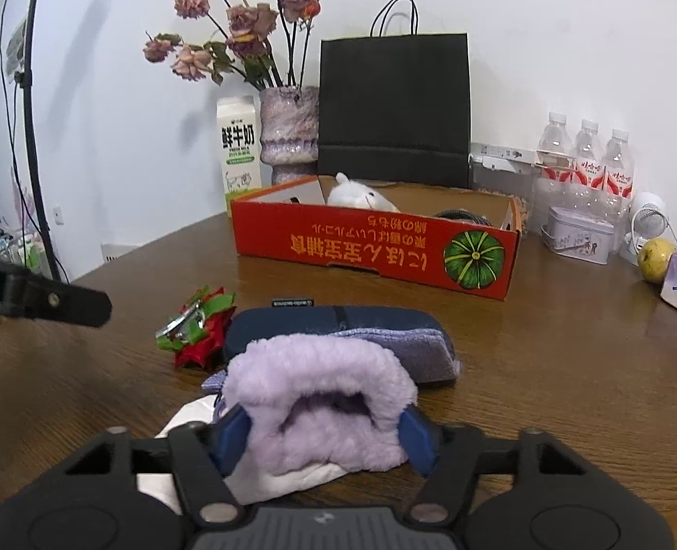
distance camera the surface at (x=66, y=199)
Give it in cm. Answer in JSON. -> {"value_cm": 118.0}
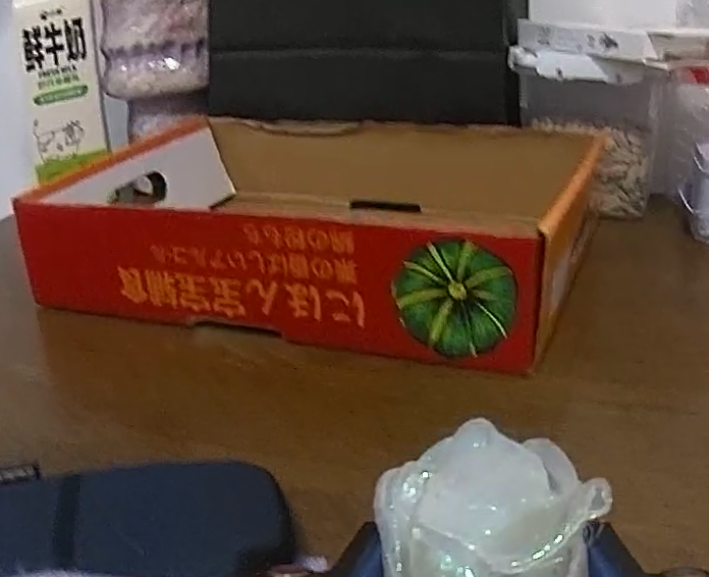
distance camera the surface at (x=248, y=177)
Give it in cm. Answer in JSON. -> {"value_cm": 63.3}
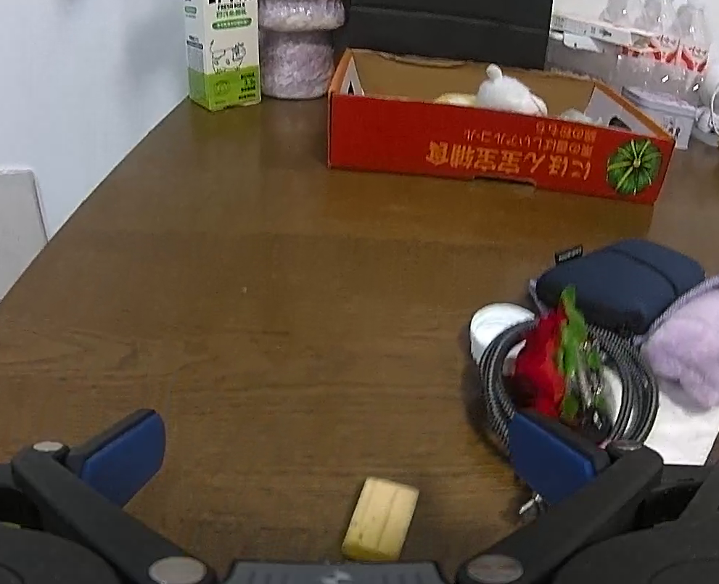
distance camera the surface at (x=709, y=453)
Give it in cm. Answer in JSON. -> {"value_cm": 21.8}
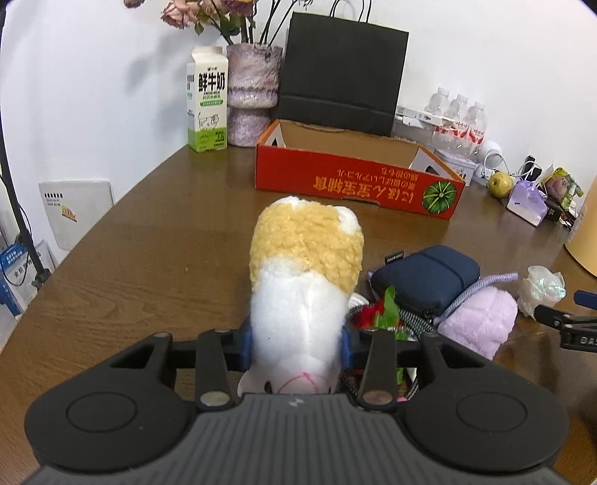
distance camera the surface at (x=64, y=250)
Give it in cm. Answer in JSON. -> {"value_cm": 93.0}
